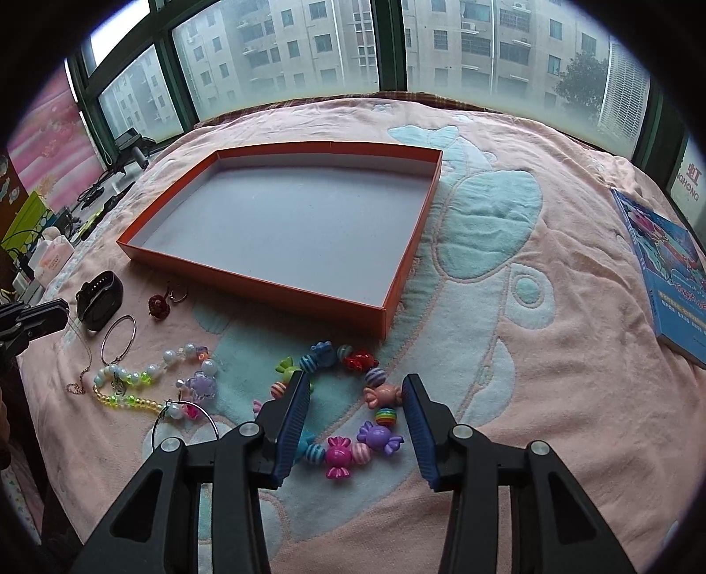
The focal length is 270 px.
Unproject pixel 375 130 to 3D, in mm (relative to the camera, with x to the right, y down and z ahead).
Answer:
(31, -257, 338)

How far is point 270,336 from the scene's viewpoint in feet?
0.501

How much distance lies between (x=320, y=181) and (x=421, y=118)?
24.7 cm

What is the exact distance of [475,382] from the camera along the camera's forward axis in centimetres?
12.4

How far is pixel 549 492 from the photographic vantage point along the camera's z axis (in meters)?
0.044

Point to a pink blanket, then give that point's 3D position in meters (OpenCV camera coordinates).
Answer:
(551,362), at (0.111, 0.032, 0.120)

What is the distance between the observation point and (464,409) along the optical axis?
11.6 cm

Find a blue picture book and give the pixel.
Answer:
[666,269]

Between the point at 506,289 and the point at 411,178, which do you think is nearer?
the point at 506,289

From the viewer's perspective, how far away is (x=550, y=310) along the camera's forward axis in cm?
14.0

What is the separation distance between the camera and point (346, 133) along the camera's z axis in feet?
1.110

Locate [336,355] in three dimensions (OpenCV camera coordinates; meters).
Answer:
(-0.009, 0.026, 0.140)

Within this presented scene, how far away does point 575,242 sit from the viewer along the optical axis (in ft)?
0.553

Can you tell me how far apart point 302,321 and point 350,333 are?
0.096 feet

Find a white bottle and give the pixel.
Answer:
(53, 255)

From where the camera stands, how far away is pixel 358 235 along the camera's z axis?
0.193 m

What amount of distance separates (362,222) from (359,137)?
0.673ft

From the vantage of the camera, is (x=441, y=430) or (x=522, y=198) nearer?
(x=441, y=430)

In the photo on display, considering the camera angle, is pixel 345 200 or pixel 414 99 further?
pixel 414 99

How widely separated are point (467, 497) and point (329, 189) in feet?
0.815
